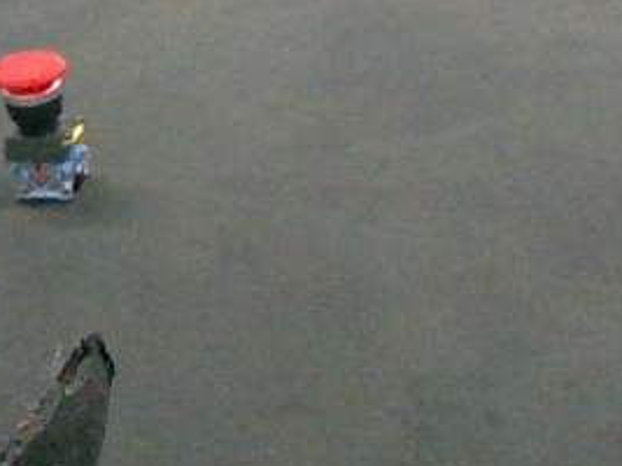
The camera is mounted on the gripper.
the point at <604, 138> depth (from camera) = 58.0 cm.
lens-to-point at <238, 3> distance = 79.0 cm.
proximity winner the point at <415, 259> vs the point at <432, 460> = The point at <432, 460>.
